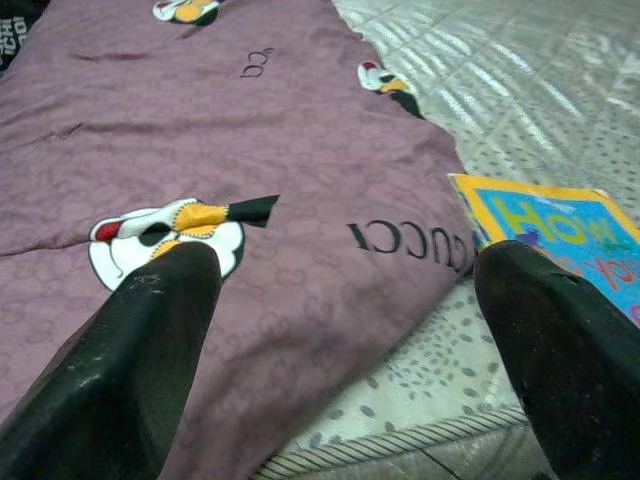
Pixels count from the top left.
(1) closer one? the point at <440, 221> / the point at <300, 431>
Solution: the point at <300, 431>
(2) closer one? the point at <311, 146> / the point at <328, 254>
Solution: the point at <328, 254>
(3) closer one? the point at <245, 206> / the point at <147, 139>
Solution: the point at <245, 206>
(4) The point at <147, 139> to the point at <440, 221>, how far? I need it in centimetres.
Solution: approx. 26.0 centimeters
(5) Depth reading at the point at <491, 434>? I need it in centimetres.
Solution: approx. 22.4 centimeters
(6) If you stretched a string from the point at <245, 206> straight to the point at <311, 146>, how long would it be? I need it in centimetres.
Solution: approx. 9.5 centimeters
